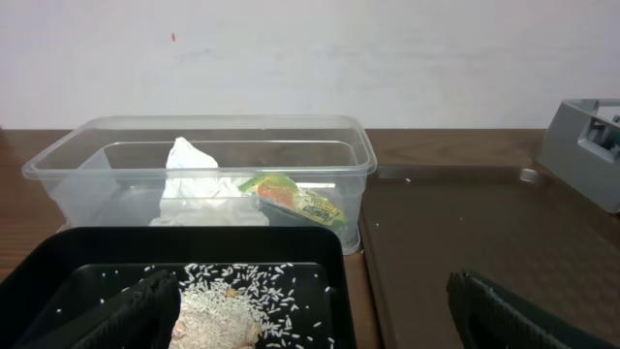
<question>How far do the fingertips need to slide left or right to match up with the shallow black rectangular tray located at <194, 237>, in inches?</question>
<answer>Close to 4.5 inches to the left.</answer>
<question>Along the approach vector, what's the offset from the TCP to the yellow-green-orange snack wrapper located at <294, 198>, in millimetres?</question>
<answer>Looks like 190 millimetres.</answer>
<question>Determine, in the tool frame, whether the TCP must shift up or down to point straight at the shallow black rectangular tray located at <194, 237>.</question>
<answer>In the gripper frame, the vertical direction toward the shallow black rectangular tray located at <194, 237> is down.</answer>
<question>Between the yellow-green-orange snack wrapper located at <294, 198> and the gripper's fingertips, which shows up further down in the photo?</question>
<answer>The gripper's fingertips are further down in the photo.</answer>
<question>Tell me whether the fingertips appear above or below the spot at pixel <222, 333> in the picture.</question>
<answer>In the picture, the fingertips are above the spot at pixel <222, 333>.</answer>
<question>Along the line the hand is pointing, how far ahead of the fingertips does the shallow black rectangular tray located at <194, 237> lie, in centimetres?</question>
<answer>Estimated 17.9 centimetres.</answer>
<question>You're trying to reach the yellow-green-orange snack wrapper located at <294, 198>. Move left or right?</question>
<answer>Left, judging by the image.</answer>
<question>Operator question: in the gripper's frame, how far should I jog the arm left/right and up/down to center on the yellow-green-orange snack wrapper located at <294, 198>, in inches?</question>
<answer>Shift 0.6 inches to the left and 3.2 inches down.</answer>
